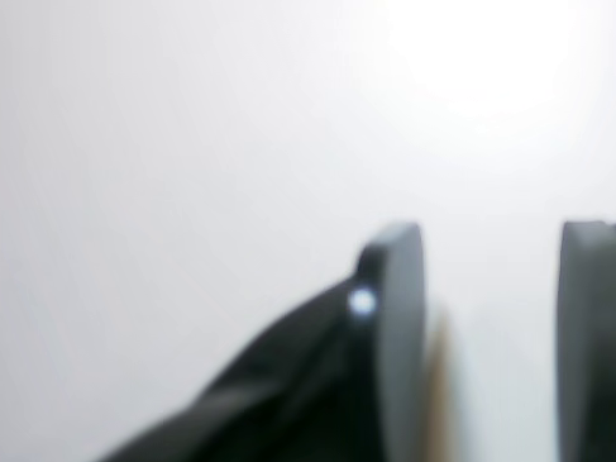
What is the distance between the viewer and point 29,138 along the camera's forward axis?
0.165 metres

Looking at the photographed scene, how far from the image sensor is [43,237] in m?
0.159

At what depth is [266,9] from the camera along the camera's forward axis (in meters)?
0.152

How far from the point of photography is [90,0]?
166mm

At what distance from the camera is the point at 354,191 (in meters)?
0.138

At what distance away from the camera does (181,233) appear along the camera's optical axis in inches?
5.86

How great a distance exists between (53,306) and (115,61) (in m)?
0.052

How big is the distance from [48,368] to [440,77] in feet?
0.318

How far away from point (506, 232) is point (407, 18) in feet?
0.156

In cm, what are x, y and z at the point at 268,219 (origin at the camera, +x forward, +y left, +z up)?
(14.3, 0.7, 0.2)

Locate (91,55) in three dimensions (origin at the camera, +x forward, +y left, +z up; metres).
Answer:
(0.164, 0.042, 0.035)

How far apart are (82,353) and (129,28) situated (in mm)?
67

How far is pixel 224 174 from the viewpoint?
0.148 m

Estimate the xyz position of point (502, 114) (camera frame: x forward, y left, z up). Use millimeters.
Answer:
(130, -37, 23)

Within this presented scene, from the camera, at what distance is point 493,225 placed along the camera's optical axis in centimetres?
12.7

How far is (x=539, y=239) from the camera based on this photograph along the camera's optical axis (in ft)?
0.405

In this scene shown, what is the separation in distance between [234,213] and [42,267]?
42mm

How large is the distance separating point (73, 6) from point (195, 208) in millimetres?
52
